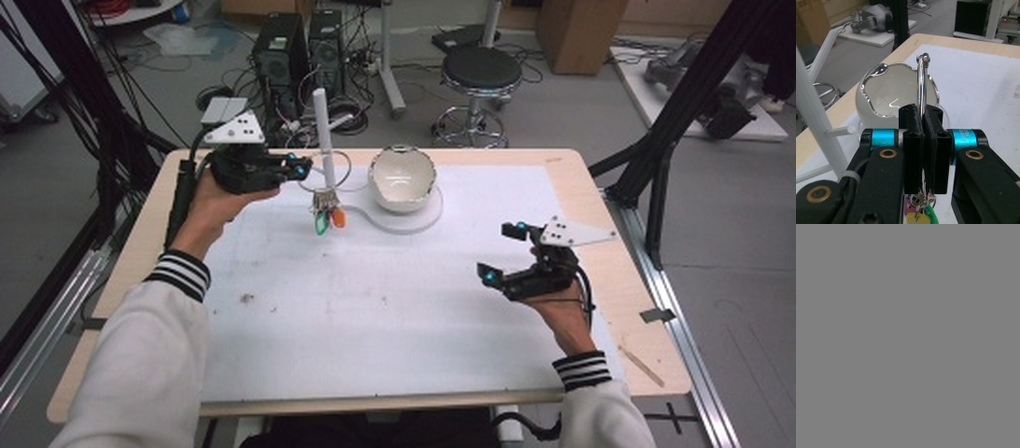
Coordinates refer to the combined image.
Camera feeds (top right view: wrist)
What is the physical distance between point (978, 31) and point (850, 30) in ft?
4.82

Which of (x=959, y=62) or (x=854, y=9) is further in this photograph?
(x=854, y=9)

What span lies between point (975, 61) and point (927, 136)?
50.6 centimetres

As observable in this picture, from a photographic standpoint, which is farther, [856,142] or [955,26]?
[955,26]

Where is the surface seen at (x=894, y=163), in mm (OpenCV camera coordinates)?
(-4, 17, 66)

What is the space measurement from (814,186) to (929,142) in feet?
0.15

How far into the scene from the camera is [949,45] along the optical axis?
658 mm

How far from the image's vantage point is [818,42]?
2.00 metres

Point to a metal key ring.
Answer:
[922, 84]

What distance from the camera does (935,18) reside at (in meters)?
2.65

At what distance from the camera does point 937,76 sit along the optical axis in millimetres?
500

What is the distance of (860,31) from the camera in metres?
2.32

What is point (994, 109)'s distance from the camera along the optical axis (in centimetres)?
40.5

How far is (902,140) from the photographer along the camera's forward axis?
83 millimetres

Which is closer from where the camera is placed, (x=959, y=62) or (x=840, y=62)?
(x=959, y=62)

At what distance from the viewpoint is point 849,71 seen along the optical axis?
177.6 cm

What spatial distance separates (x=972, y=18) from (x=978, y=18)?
56 mm

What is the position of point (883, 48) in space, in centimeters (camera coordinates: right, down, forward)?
(-25.4, -64.0, 205.1)
